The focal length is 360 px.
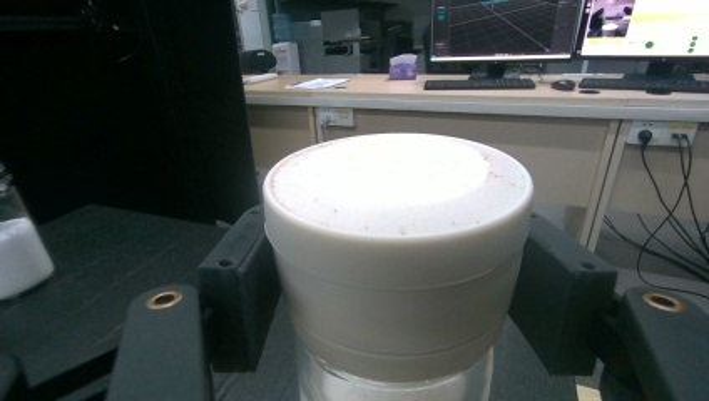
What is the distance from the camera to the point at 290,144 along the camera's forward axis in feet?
5.67

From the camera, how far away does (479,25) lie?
1.48 meters

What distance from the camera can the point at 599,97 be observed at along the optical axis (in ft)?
3.76

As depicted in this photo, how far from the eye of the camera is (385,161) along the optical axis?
79 mm

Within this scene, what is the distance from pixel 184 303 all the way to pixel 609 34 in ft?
5.55

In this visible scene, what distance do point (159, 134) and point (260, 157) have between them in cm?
48.7

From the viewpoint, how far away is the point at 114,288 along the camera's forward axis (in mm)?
264

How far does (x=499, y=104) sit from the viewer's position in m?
1.24

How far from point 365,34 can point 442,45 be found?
2830 millimetres

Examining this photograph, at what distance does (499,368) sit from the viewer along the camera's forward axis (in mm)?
191

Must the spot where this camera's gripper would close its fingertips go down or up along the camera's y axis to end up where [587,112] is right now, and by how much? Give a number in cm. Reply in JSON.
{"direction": "up", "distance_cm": 28.7}

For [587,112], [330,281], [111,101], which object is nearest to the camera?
[330,281]

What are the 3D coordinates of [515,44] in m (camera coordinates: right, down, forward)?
(0.653, -0.632, 1.460)

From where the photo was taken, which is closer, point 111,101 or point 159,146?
point 111,101

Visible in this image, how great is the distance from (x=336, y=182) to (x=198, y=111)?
1.57 meters

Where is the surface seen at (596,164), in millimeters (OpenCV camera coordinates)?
(824, -123, 1230)

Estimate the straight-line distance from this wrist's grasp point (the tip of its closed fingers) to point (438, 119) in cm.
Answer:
134.3

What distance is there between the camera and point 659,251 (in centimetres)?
148.2

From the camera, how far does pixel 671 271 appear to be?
4.711 ft

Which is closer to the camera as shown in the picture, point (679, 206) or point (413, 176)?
point (413, 176)

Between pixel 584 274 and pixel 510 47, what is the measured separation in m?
1.65

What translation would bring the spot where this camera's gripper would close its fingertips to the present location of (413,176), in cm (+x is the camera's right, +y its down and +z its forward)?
(0.3, -1.1, -4.0)

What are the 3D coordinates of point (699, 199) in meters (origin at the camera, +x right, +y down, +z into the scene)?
(1.099, -0.003, 1.150)

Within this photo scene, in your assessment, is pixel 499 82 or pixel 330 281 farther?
pixel 499 82

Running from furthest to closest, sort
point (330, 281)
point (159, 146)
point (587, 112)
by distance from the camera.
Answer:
point (159, 146), point (587, 112), point (330, 281)

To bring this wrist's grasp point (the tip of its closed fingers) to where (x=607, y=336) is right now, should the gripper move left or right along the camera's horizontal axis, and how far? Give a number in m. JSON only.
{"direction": "right", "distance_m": 0.038}

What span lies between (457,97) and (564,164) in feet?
1.45
